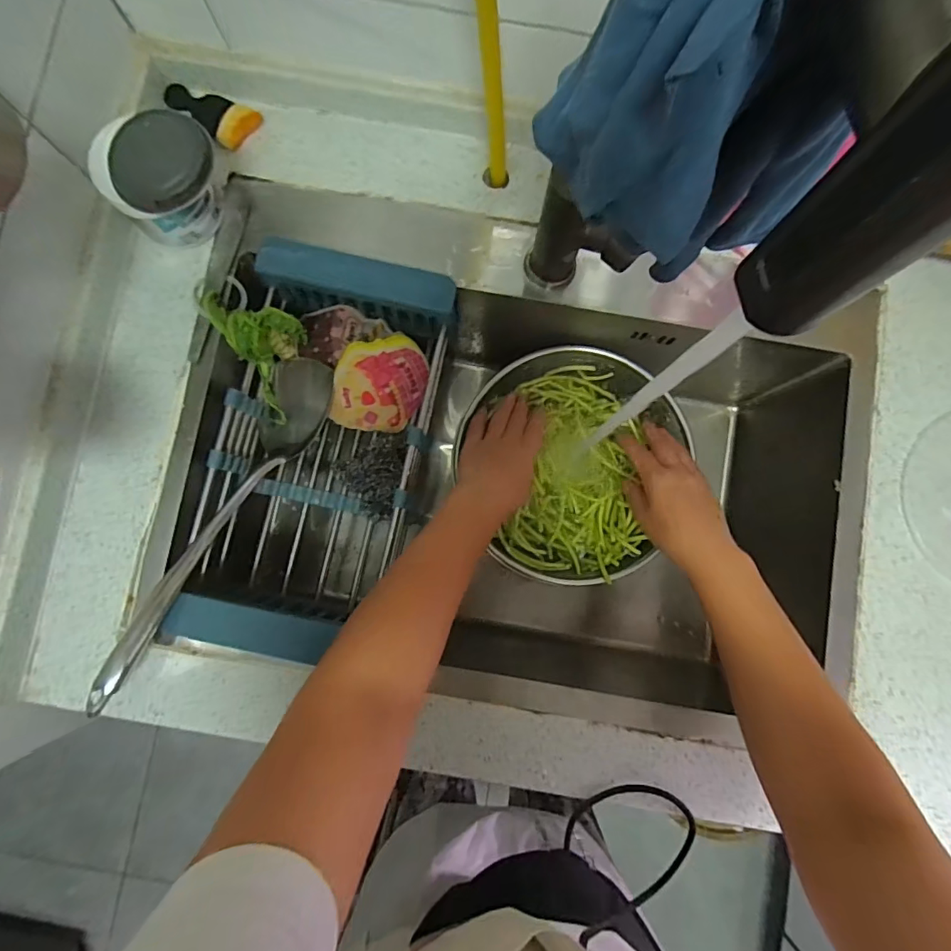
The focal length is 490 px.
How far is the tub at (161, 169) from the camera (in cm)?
42.6
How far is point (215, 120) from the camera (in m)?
0.467
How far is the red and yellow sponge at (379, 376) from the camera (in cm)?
50.7
